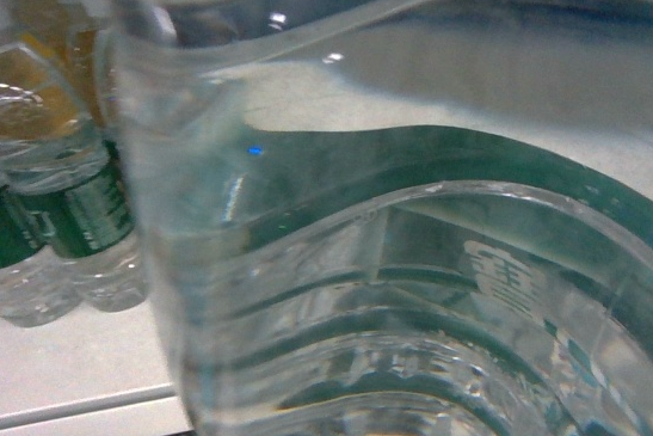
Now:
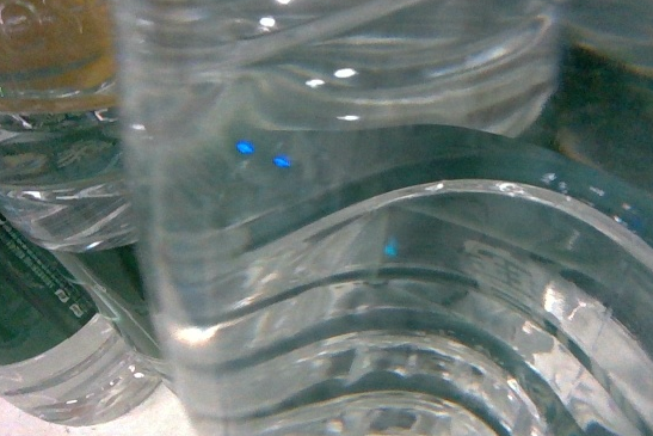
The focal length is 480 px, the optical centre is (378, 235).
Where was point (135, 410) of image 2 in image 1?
[55, 318]
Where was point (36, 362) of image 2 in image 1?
[4, 268]
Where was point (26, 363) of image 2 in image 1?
out of view
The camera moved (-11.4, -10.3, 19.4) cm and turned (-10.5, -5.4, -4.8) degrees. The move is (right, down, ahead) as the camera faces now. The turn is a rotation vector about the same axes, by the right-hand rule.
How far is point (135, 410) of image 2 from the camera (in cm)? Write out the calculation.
Match in image 1: (55, 318)
Lens distortion: small
Corrected for the turn = (55, 318) rotated by (10.5, 5.4, 4.8) degrees = (118, 204)
Disparity in y = 204 - 410 = -206 px
Pixels from centre = 204 - 235 = -31 px
Depth = (focal length · move down - pixels from centre · move ahead) / disparity = (480 · (-10.3) - (-31) · 19.4) / (-206) = (-4944 - (-601.4)) / (-206) = -4342.6 / (-206) = 21.1 cm
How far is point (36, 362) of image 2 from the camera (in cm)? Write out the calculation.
Match in image 1: (4, 268)
Lens distortion: small
Corrected for the turn = (4, 268) rotated by (10.5, 5.4, 4.8) degrees = (71, 153)
Disparity in y = 153 - 362 = -209 px
Pixels from centre = 153 - 235 = -82 px
Depth = (focal length · move down - pixels from centre · move ahead) / disparity = (480 · (-10.3) - (-82) · 19.4) / (-209) = (-4944 - (-1590.8)) / (-209) = -3353.2 / (-209) = 16.0 cm
